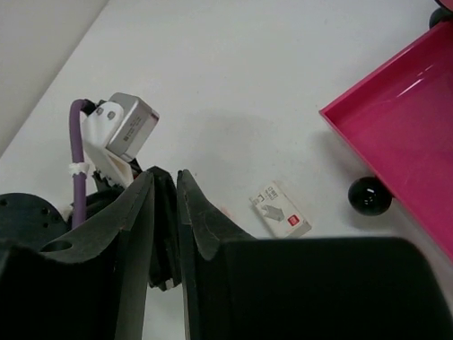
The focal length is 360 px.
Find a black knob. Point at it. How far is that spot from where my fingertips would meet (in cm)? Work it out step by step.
Where the fingertips would meet: at (165, 177), depth ≈ 14.9 cm
Black knob: at (369, 196), depth ≈ 26.1 cm
Ahead = object depth - fingertip depth = 26.1 - 14.9 = 11.2 cm
Right of the fingertips ≈ 14.7 cm
Down from the fingertips ≈ 2.8 cm
Total distance = sqrt(ahead^2 + right^2 + down^2) = sqrt(11.2^2 + 14.7^2 + 2.8^2) = 18.7 cm
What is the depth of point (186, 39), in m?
0.576
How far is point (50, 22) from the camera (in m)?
0.792
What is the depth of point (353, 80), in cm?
35.7
